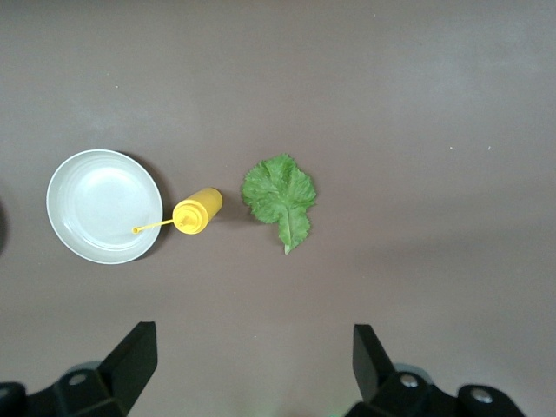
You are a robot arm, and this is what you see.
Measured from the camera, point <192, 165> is 57.6 centimeters away.
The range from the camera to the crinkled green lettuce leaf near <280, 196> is 56.8 centimeters.
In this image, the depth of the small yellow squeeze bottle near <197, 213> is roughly 44.2 centimeters.
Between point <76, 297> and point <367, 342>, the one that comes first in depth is point <367, 342>.
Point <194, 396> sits 66.2 centimeters from the camera.
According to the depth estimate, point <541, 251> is 59.7 centimeters from the camera.
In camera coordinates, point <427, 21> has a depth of 52.8 centimeters.
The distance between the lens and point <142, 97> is 55.4 centimeters.
